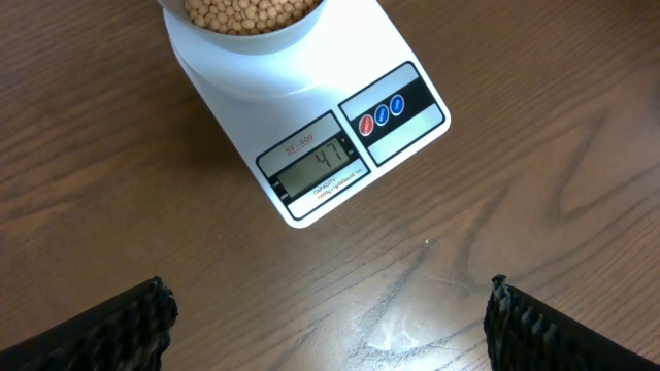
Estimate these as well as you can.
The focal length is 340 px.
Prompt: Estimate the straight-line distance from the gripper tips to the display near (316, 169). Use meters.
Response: Approximately 0.159 m.

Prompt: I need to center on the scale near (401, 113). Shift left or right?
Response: I'm going with right.

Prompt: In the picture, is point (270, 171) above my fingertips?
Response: Yes.

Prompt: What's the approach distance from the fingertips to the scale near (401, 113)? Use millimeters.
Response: 183 mm in the pointing direction.

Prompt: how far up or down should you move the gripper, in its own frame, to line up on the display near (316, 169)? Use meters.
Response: The gripper should go 0.026 m down.

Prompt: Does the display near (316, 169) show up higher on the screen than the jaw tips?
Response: Yes.

